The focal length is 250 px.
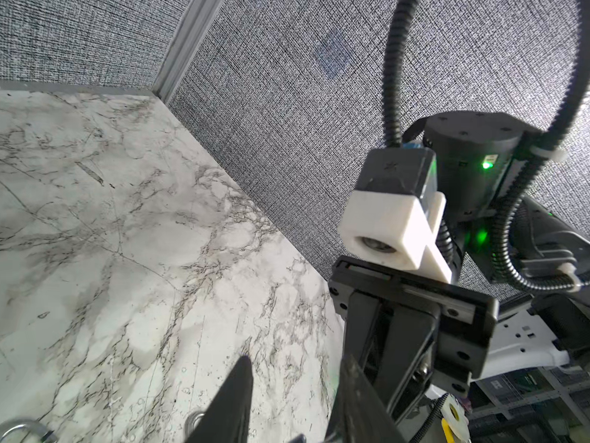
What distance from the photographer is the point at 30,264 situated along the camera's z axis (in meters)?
0.261

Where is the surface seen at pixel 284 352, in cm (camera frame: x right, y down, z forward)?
(-1.9, 21.8, 43.6)

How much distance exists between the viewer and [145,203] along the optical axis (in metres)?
0.406

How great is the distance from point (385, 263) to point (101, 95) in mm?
598

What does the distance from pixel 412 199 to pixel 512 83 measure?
23.90 inches

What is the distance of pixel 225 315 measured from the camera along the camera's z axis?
39.3 cm

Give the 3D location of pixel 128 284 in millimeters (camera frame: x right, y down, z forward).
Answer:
(-215, 77, 318)

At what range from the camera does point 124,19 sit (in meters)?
0.467

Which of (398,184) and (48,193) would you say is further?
(48,193)

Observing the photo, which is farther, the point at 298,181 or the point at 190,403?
the point at 298,181

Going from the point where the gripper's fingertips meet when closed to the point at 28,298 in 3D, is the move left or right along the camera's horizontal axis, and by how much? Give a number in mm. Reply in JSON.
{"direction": "left", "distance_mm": 265}

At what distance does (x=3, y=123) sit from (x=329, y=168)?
0.566 m

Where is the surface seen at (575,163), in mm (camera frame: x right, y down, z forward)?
(586, -114, 520)

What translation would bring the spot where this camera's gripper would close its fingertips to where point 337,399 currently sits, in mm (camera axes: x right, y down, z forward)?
(13, -5, -22)

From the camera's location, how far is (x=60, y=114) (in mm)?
390

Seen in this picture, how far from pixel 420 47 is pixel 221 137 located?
499 millimetres

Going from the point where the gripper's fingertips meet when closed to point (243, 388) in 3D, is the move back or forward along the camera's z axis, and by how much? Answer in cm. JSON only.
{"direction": "back", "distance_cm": 2.0}

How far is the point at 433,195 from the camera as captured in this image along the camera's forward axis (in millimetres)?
121

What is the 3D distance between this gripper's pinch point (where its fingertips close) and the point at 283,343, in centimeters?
38.6

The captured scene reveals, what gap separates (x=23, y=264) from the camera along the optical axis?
25.7 centimetres

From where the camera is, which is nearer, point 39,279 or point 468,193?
point 468,193

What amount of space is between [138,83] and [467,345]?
0.747 meters

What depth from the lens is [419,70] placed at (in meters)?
0.526

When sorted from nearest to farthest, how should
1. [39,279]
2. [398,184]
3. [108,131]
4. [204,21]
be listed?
[398,184] → [39,279] → [108,131] → [204,21]

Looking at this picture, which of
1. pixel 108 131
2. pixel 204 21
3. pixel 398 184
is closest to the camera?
pixel 398 184

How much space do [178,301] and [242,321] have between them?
110 mm

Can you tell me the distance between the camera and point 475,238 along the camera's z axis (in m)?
0.215
